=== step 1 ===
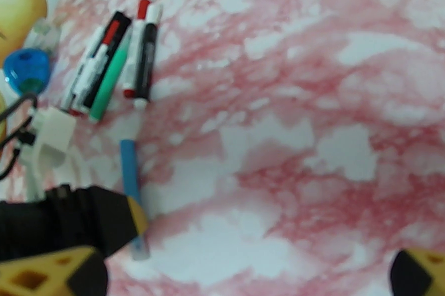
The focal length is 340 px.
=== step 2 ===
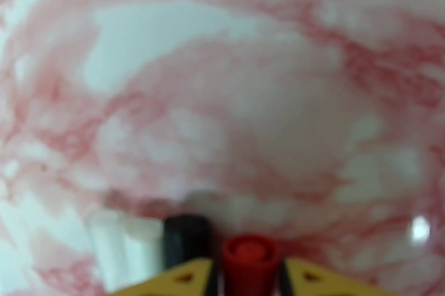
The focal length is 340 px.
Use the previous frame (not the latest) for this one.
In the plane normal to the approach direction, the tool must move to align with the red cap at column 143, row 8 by 0.140 m to the left and 0.021 m up.
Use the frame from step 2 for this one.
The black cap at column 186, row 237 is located 0.024 m from the end effector's fingertips.
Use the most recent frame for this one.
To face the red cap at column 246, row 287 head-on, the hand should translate 0.003 m to the left and 0.000 m down.
